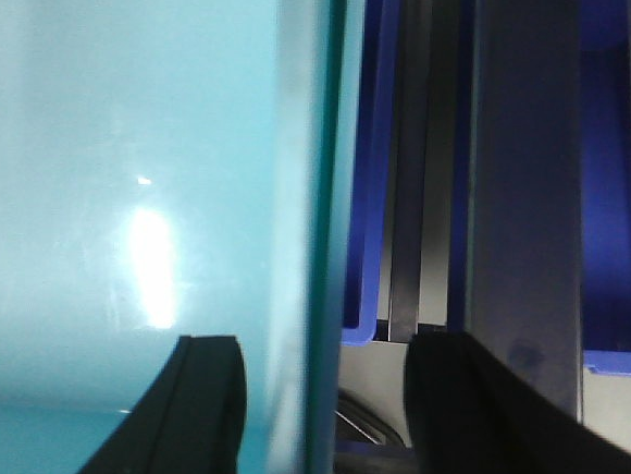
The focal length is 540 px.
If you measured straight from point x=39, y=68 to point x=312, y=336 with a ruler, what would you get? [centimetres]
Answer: The distance is about 16.9 centimetres.
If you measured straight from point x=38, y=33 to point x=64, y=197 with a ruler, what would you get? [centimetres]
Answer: The distance is about 6.3 centimetres.
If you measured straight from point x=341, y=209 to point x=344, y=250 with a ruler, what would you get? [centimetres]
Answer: The distance is about 0.8 centimetres.
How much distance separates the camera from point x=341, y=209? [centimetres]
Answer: 11.1 centimetres.
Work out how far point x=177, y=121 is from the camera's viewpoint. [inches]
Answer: Point x=177, y=121 sits about 8.0 inches away.
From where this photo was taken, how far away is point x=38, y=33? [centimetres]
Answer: The depth is 20.5 centimetres.
